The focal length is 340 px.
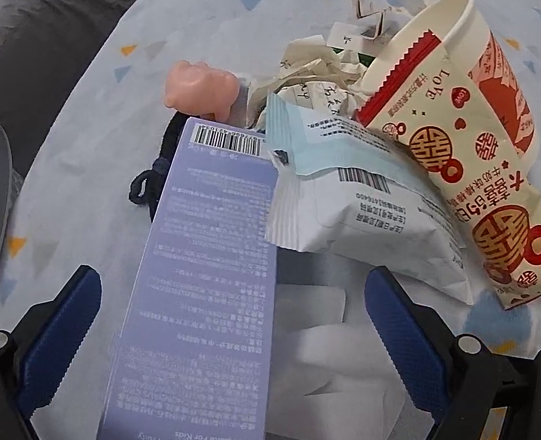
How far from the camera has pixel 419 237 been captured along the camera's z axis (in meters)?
0.11

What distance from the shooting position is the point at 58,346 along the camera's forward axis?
74 mm

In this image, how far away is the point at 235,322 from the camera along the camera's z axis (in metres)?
0.10

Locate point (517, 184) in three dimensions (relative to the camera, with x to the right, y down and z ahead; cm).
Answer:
(9.3, -1.0, 10.0)

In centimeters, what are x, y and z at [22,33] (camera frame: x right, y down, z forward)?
(-35.5, -26.4, 33.2)

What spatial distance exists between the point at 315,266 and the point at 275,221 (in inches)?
2.49

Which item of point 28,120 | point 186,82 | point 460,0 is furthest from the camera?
point 28,120

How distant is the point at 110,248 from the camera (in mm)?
163

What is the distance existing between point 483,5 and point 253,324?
0.36 meters

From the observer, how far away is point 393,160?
0.398 feet

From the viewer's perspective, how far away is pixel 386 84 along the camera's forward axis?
118 millimetres

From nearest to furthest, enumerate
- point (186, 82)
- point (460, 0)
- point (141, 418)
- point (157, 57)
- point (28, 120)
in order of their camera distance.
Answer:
1. point (141, 418)
2. point (460, 0)
3. point (186, 82)
4. point (157, 57)
5. point (28, 120)

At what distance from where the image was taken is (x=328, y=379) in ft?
0.44

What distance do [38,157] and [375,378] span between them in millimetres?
244

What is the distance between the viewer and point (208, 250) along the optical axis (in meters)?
0.11

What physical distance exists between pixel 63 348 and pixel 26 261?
0.397ft

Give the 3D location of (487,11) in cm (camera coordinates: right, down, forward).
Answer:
(22.3, -19.3, 23.3)

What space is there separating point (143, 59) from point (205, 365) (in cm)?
22.7

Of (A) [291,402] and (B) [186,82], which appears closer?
(A) [291,402]

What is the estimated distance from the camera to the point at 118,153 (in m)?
0.19

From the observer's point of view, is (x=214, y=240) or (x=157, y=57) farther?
(x=157, y=57)

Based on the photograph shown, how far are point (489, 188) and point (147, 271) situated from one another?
0.12 meters

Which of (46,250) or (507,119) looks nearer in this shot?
(507,119)
